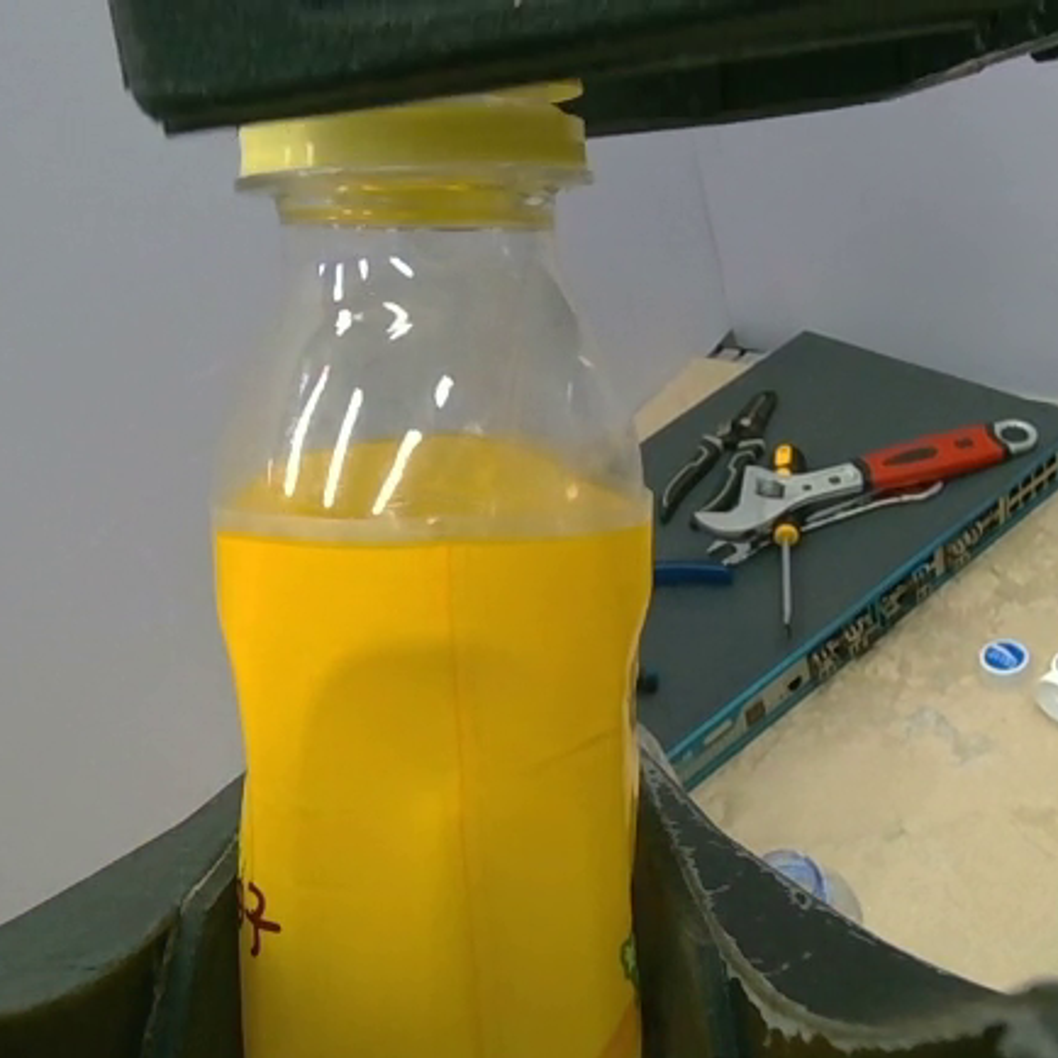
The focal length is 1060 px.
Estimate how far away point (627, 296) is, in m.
0.996
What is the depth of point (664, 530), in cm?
82.3
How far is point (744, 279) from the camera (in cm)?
107.6
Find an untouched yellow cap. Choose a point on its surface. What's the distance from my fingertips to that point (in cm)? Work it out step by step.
Where the fingertips would meet: pixel (470, 764), depth ≈ 14.8 cm
Untouched yellow cap: pixel (505, 127), depth ≈ 9.2 cm
Forward = object depth − fingertip depth = 9.2 − 14.8 = -5.6 cm
Right of the fingertips ≈ 0.6 cm
Down from the fingertips ≈ -6.5 cm
Straight-line distance = √(forward² + right² + down²) = √((-5.6)² + 0.6² + (-6.5)²) = 8.6 cm
